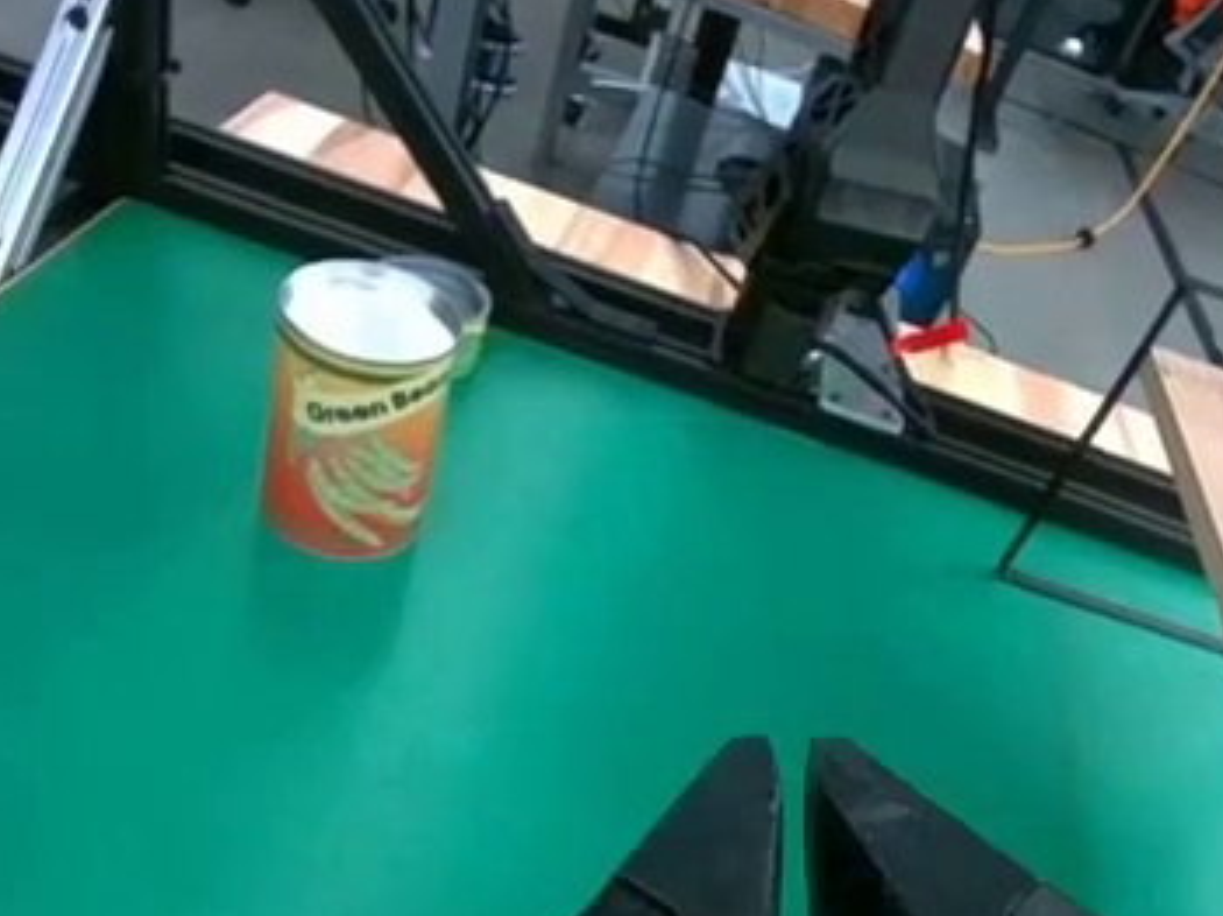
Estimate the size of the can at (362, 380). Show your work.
Real size: about 11.5 cm
Edge pixels: (346, 558), (373, 262)
Apparent size = sqrt((373 - 346)^2 + (558 - 262)^2) = 297 px
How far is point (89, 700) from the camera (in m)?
0.384
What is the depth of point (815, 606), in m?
0.542
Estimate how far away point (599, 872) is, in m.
0.400
